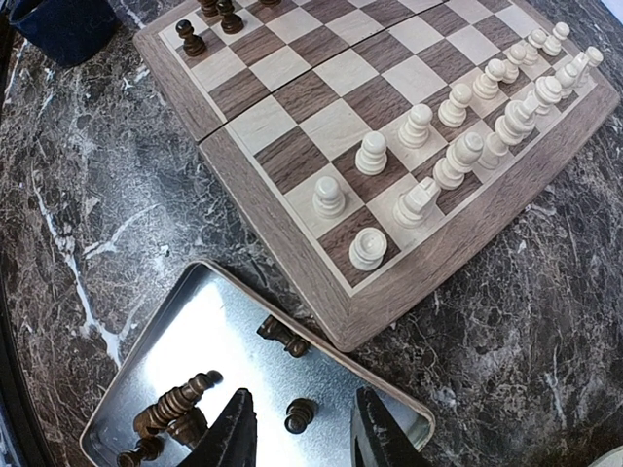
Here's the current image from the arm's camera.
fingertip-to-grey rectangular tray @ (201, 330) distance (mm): 110
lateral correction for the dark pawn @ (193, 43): left
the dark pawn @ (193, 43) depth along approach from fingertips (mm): 170
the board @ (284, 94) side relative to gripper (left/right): left
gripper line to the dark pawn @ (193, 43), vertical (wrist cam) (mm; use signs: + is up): 121
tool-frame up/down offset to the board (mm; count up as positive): 81
